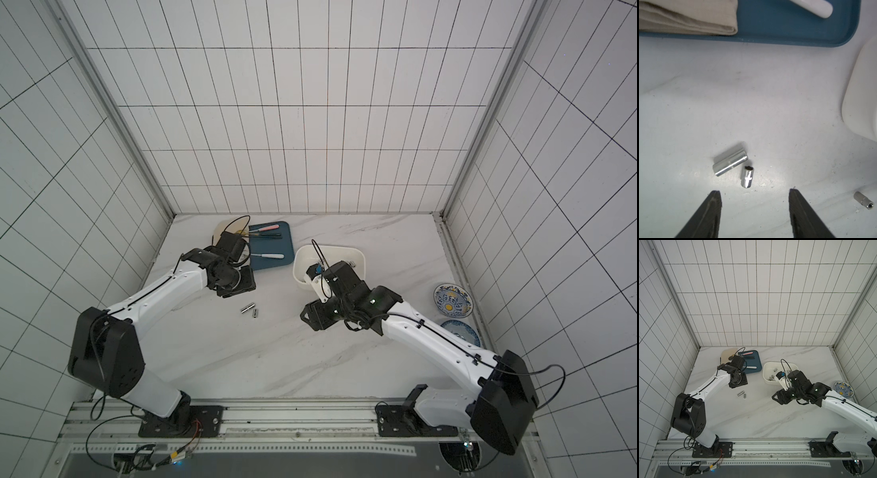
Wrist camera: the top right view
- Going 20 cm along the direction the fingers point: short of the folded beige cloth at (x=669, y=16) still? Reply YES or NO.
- NO.
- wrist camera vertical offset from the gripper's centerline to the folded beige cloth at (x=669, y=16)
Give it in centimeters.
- Move 11.2 cm up.
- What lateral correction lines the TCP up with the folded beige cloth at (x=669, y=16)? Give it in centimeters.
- Probably 7.7 cm left.
